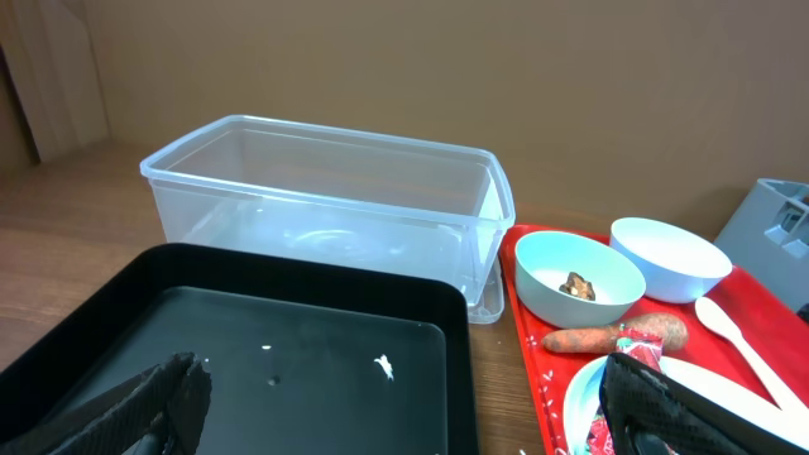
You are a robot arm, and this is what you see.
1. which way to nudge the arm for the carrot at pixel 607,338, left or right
Right.
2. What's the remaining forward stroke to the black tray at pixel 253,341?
175 millimetres.
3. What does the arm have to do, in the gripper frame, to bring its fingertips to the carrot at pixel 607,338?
Right by 168 millimetres; down by 159 millimetres; forward by 195 millimetres.
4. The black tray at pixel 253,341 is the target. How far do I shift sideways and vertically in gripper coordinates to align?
Left by 117 millimetres; down by 146 millimetres.
